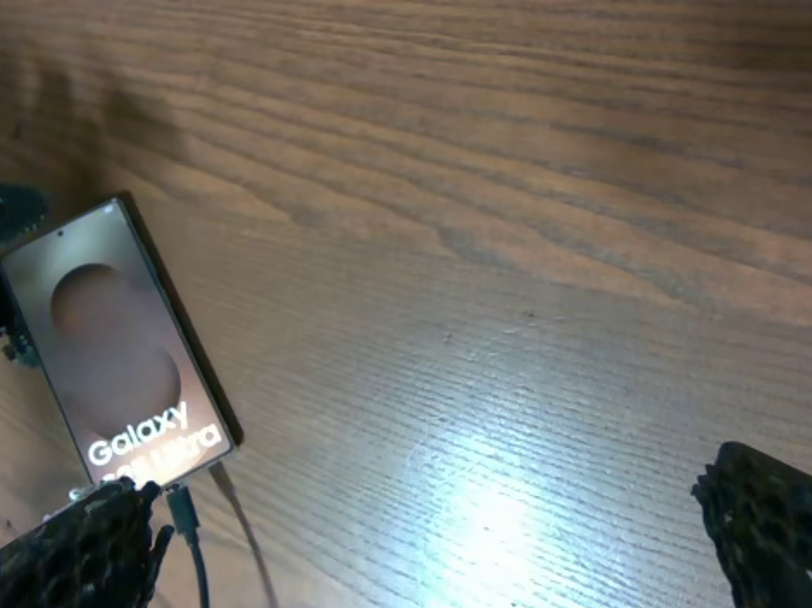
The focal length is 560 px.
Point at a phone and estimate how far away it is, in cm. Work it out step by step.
Position in the image: (142, 402)
Endpoints: (58, 229), (177, 480)
Size in pixels = √((177 − 58)² + (480 − 229)²) = 278 px
Actual size ≈ 16.2 cm
Distance = focal length × actual size / size in pixels = 560 × 16.2 / 278 = 32.6 cm
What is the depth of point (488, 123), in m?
0.243
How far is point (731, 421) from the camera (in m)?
0.211
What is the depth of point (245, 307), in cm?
30.0
